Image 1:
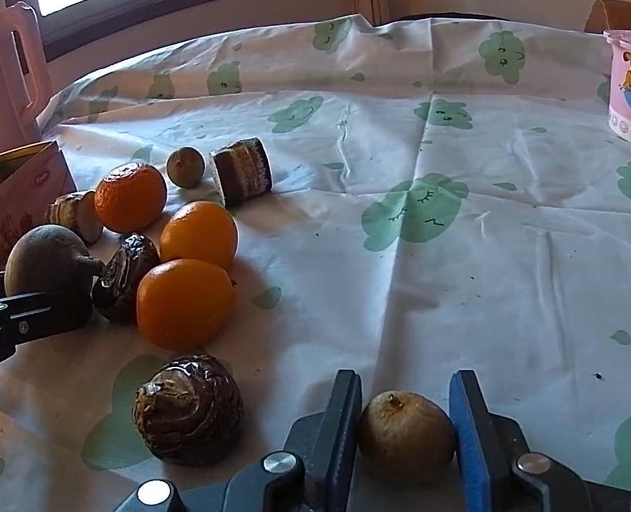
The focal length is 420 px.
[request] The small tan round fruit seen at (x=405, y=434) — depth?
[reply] 3.6 inches.
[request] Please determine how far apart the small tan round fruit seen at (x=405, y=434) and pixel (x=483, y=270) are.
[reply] 3.8 inches.
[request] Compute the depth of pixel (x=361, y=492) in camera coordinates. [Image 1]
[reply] 4.0 inches.
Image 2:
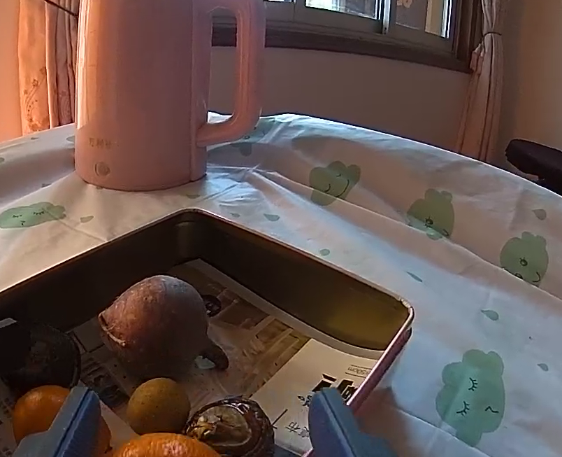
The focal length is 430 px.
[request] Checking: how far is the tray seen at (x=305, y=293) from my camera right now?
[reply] 9.2 inches.
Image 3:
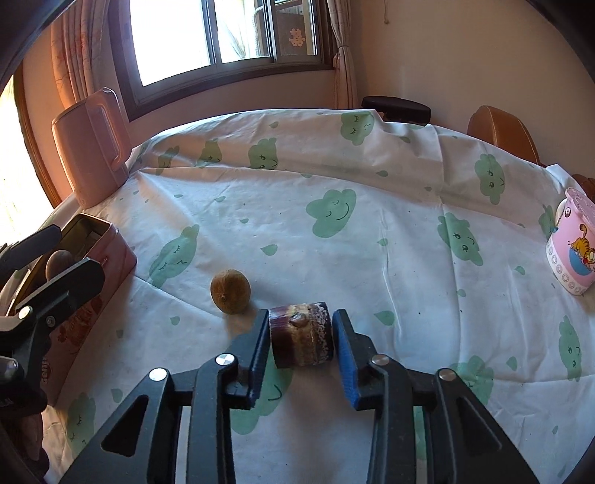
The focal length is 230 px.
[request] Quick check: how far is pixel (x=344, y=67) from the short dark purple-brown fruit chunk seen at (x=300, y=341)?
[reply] 90.1 inches.
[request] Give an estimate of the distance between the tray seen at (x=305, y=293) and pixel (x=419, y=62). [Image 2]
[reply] 73.1 inches.
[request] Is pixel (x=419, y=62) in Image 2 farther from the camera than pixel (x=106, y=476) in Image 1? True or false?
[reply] True.
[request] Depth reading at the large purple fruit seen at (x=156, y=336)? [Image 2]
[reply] 6.7 inches.
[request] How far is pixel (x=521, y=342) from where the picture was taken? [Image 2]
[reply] 9.9 inches.
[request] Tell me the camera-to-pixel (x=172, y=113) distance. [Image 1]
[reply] 16.5 inches.
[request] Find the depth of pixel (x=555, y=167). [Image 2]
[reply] 65.0 inches.
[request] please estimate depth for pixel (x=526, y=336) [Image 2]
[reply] 10.2 inches.
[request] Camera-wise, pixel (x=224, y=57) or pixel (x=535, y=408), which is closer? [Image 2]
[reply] Pixel (x=535, y=408).
